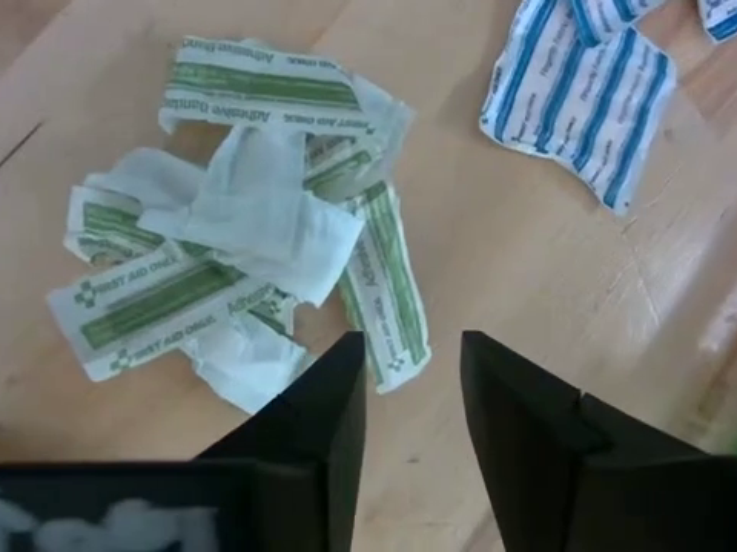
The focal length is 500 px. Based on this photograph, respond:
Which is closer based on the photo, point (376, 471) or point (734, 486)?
point (734, 486)

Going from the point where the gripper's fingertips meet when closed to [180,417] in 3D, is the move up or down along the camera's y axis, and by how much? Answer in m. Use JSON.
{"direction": "down", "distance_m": 0.018}

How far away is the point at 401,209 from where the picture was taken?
140 millimetres

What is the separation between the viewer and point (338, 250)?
0.122m

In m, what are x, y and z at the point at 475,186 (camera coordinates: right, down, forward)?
(0.031, -0.027, 0.146)

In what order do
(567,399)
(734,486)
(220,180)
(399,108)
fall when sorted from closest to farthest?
1. (734,486)
2. (567,399)
3. (220,180)
4. (399,108)

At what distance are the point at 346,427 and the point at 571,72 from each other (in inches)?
5.23

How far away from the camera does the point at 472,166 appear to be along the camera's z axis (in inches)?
5.73

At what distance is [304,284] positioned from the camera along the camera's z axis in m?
0.121

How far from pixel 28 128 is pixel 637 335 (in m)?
0.188

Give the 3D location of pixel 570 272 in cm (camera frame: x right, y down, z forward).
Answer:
(6.5, -0.1, 16.0)

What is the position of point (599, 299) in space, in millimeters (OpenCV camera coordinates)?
(77, 8, 165)

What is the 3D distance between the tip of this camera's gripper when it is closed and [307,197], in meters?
0.045

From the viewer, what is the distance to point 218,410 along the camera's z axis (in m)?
0.130

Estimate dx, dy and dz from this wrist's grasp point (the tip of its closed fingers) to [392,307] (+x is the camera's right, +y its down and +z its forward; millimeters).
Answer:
(-6, -9, 27)

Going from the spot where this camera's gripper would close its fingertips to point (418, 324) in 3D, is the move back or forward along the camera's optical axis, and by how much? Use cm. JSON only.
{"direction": "forward", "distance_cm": 3.2}

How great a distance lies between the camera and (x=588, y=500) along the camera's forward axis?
0.056 m

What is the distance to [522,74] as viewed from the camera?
0.146 m

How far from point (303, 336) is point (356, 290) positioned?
19 mm

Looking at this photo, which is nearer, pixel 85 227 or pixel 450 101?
pixel 85 227

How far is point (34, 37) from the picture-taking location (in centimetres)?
10.9

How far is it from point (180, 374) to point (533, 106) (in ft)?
0.410

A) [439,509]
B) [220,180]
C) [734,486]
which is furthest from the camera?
[439,509]

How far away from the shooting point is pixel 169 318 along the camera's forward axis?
0.109 meters

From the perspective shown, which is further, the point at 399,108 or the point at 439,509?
the point at 439,509

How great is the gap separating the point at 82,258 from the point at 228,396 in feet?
0.155
